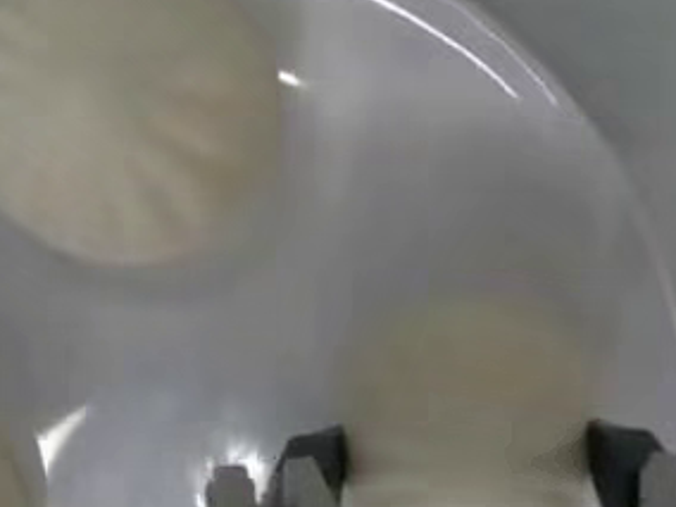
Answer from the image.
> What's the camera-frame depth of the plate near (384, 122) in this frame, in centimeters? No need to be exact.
23 centimeters or so.
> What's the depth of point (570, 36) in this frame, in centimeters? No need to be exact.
24 centimeters or so.
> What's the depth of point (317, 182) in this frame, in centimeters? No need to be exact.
23 centimeters or so.
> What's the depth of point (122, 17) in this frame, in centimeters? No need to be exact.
21 centimeters or so.
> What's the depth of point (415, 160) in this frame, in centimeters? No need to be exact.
23 centimeters or so.
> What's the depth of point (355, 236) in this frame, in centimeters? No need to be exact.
23 centimeters or so.
